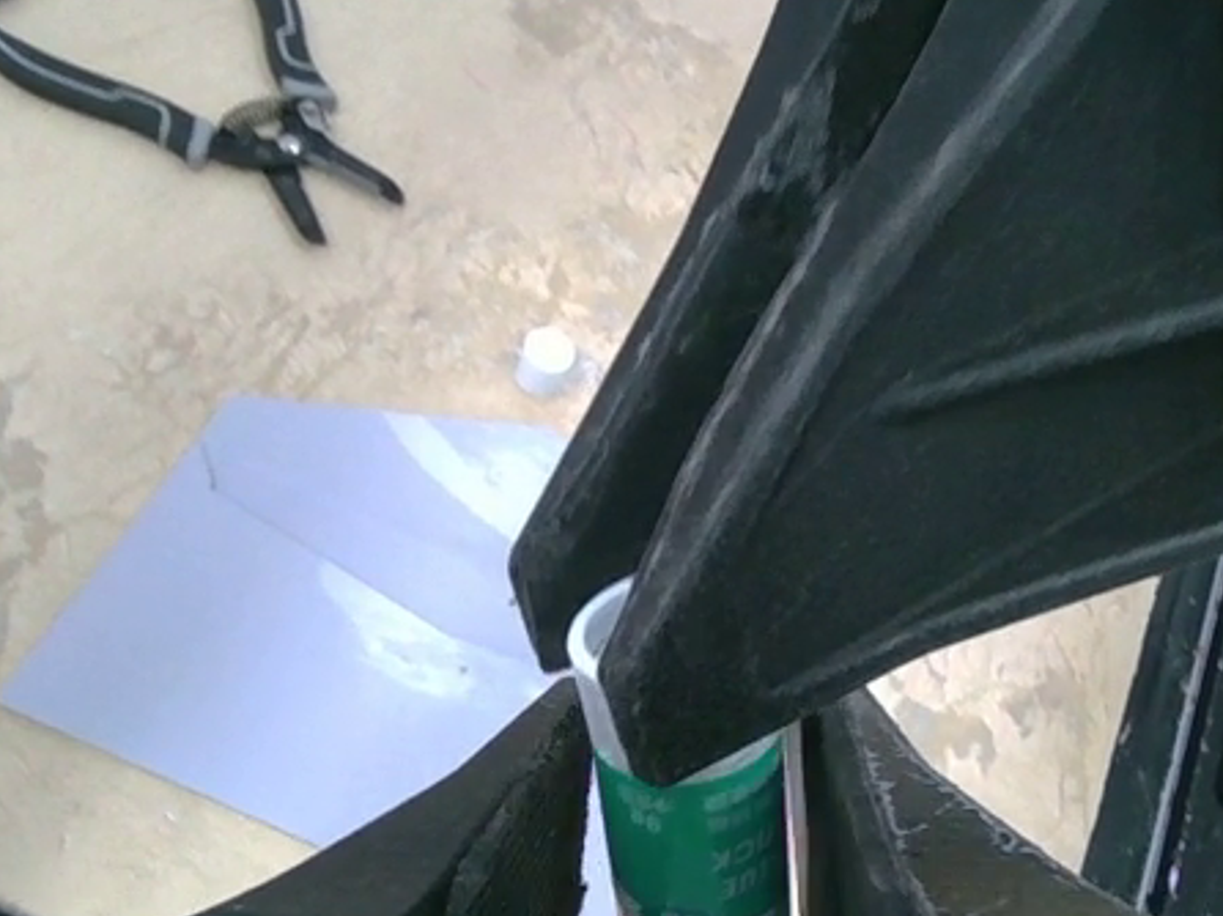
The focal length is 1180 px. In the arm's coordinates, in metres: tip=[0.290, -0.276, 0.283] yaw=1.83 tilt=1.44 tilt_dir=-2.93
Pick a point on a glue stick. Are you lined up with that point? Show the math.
Glue stick: pixel (692, 829)
Spot straight below the gripper: (708, 689)
Gap right in the image: about -0.009 m
Gap up in the image: about -0.027 m
Image right, in the arm's axes = (cos(yaw), sin(yaw)) = (cos(1.83), sin(1.83)) = (-0.256, 0.967)
Image up, in the arm's axes = (-sin(yaw), cos(yaw)) = (-0.967, -0.256)
Move = gap right * image right + gap up * image up = -0.009 * (-0.256, 0.967) + (-0.027) * (-0.967, -0.256) = (0.028, -0.002) m
New position = tip + move = (0.290, -0.276) + (0.028, -0.002) = (0.318, -0.278) m
Distance to move = sqrt(0.028^2 + (-0.002)^2) = 0.028 m
Lined up (within 0.02 m)? 0.028 >= 0.02, so no
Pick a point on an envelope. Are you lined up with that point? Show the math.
Envelope: pixel (281, 651)
Spot straight below the gripper: (708, 689)
Gap right in the image: about -0.071 m
Gap up in the image: about 0.113 m
Image right, in the arm's axes = (cos(yaw), sin(yaw)) = (cos(1.83), sin(1.83)) = (-0.256, 0.967)
Image up, in the arm's axes = (-sin(yaw), cos(yaw)) = (-0.967, -0.256)
Move = gap right * image right + gap up * image up = -0.071 * (-0.256, 0.967) + 0.113 * (-0.967, -0.256) = (-0.091, -0.098) m
New position = tip + move = (0.290, -0.276) + (-0.091, -0.098) = (0.199, -0.374) m
Distance to move = sqrt((-0.091)^2 + (-0.098)^2) = 0.134 m
Lined up (within 0.02 m)? 0.134 >= 0.02, so no
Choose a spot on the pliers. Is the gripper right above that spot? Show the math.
Pliers: pixel (264, 141)
Spot straight below the gripper: (708, 689)
Gap right in the image: about -0.125 m
Gap up in the image: about 0.328 m
Image right, in the arm's axes = (cos(yaw), sin(yaw)) = (cos(1.83), sin(1.83)) = (-0.256, 0.967)
Image up, in the arm's axes = (-sin(yaw), cos(yaw)) = (-0.967, -0.256)
Move = gap right * image right + gap up * image up = -0.125 * (-0.256, 0.967) + 0.328 * (-0.967, -0.256) = (-0.285, -0.205) m
New position = tip + move = (0.290, -0.276) + (-0.285, -0.205) = (0.005, -0.481) m
Distance to move = sqrt((-0.285)^2 + (-0.205)^2) = 0.351 m
Lined up (within 0.02 m)? 0.351 >= 0.02, so no
